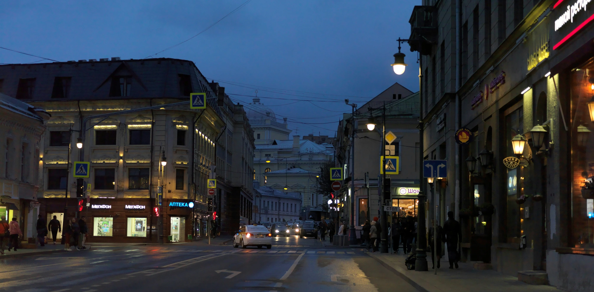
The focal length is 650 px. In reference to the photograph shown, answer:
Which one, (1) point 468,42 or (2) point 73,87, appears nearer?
(1) point 468,42

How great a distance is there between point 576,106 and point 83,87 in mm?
47257

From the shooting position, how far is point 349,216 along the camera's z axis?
199 ft

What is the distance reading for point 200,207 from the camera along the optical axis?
57.5m

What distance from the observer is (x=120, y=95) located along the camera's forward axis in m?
54.2

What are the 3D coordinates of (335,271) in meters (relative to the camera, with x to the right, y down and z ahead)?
(1.16, 3.81, 19.78)

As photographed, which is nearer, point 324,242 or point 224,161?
point 324,242

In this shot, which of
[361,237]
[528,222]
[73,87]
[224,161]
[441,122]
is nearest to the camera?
[528,222]

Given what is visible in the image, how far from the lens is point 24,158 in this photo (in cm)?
3647

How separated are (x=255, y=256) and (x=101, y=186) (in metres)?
29.0

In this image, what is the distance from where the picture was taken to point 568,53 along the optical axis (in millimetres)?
13523

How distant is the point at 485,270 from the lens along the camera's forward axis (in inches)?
770

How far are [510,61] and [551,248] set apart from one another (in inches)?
231

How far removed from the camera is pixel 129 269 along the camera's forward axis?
62.1 ft

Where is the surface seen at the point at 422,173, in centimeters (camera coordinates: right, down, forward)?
(397, 86, 2072)

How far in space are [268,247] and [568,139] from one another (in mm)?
27470

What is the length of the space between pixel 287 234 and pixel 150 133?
28396mm

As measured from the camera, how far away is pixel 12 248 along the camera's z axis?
33.3 metres

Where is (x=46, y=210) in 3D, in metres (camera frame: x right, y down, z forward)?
(-20.34, 5.21, 53.06)

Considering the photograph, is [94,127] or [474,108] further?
[94,127]

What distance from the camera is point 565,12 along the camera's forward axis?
1353 cm

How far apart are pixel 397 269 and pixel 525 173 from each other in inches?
203

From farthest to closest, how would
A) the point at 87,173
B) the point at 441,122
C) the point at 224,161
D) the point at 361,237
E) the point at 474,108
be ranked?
the point at 224,161
the point at 361,237
the point at 87,173
the point at 441,122
the point at 474,108
